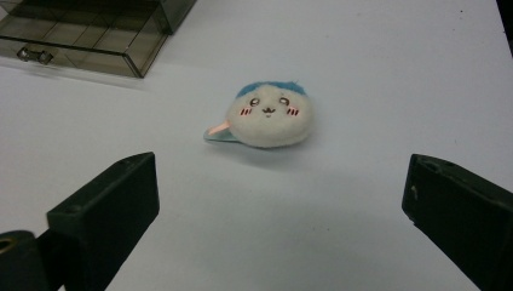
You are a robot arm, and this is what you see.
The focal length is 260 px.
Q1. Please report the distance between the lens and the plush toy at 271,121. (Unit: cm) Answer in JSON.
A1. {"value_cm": 17.8}

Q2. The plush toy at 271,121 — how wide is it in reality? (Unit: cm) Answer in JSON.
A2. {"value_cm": 6.2}

